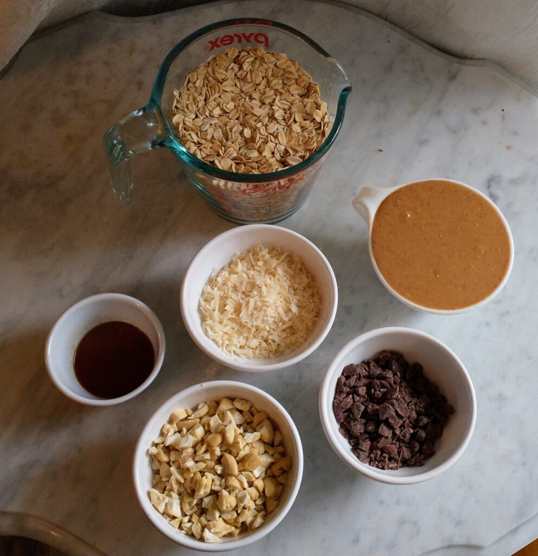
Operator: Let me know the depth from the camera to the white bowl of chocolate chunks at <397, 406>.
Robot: 57.1 cm
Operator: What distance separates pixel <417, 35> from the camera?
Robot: 67.6 cm
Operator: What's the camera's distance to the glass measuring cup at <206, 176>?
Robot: 56.4 cm
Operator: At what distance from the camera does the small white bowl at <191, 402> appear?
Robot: 57.6 cm
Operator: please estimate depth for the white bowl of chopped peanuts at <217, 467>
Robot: 55.7 cm
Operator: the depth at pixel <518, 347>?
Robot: 62.4 cm
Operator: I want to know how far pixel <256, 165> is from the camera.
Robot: 56.6 cm
